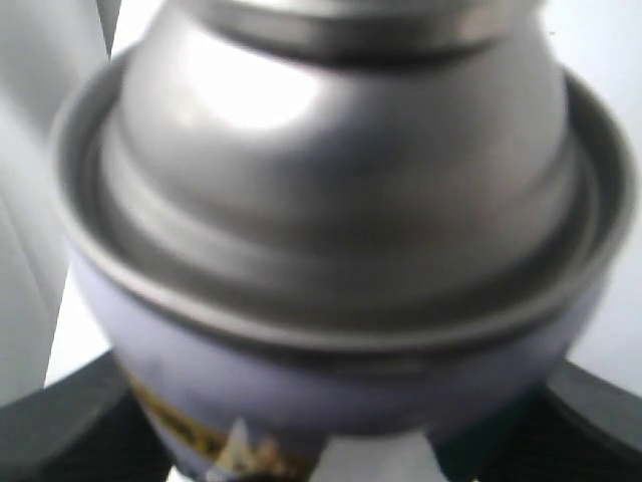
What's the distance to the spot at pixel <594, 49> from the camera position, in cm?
16.3 centimetres
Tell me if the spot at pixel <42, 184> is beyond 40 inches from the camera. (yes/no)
no
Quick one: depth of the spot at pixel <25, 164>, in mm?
654 millimetres
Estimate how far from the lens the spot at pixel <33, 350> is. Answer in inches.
31.6 inches
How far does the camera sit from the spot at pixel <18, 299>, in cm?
74.3 centimetres
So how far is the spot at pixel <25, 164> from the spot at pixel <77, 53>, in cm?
16.0 centimetres
